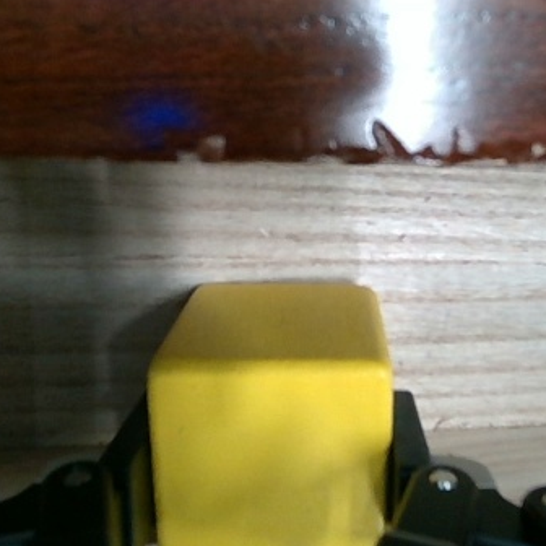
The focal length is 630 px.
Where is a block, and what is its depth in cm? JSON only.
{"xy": [272, 372], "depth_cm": 12.7}
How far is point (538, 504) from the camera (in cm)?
10.6
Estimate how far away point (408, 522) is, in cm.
10.1
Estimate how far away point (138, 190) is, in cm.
16.3
